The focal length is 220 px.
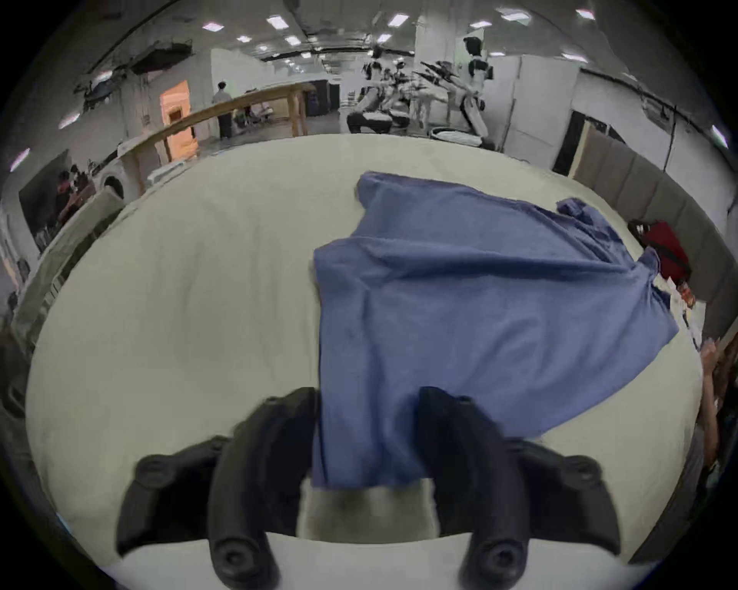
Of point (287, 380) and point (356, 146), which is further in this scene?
point (356, 146)

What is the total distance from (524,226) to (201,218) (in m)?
0.477

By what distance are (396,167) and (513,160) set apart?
668 mm

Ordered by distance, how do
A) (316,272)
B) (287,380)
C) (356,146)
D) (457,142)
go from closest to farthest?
1. (287,380)
2. (316,272)
3. (356,146)
4. (457,142)

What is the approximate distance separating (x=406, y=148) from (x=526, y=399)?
0.602 meters

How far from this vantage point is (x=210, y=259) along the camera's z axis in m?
0.184

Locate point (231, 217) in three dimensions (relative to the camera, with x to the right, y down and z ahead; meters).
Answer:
(-0.181, -0.103, 0.238)

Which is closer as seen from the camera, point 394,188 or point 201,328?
point 201,328

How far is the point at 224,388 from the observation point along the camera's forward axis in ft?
0.353

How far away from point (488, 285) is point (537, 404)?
0.110 m

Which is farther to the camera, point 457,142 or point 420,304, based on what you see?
point 457,142

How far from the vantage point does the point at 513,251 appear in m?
0.219

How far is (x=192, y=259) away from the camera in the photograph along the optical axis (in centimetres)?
18.5

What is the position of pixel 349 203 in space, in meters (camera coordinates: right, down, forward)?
(-0.023, -0.111, 0.249)

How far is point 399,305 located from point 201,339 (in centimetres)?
15.1

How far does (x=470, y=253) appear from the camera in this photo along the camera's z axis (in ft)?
0.618

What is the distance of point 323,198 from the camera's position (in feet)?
0.855

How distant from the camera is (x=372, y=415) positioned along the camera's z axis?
10.2 cm

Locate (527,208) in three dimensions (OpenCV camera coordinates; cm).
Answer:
(24.3, -13.4, 26.0)

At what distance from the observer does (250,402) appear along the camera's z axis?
10.4cm

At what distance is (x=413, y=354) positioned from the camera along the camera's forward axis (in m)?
0.142

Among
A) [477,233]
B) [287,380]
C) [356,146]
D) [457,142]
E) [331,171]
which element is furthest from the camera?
[457,142]

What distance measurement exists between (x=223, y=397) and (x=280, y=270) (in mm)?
108
